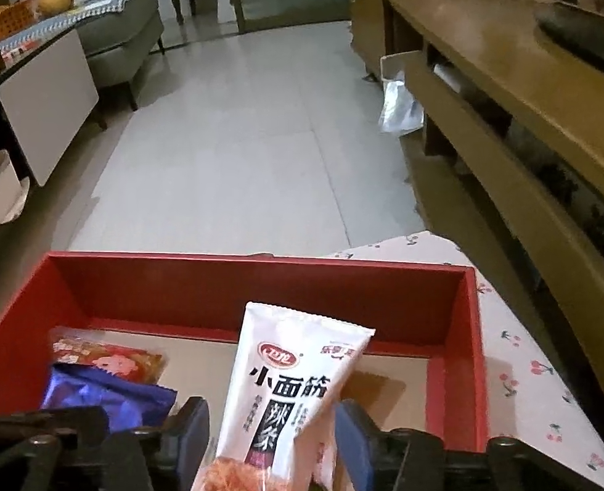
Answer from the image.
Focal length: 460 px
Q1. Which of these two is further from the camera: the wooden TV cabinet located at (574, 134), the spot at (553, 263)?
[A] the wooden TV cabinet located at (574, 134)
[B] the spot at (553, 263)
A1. B

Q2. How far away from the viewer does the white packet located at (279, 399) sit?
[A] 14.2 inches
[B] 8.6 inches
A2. B

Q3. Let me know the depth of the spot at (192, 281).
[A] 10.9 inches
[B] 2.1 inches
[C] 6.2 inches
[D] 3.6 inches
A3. A

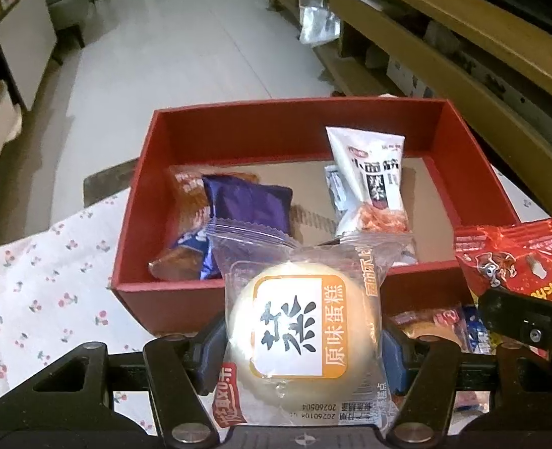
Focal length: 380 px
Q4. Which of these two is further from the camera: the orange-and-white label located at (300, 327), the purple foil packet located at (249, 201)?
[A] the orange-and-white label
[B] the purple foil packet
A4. B

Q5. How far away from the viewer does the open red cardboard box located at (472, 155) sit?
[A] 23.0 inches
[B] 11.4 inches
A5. B

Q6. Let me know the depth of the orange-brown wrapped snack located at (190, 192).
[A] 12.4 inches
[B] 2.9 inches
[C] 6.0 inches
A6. A

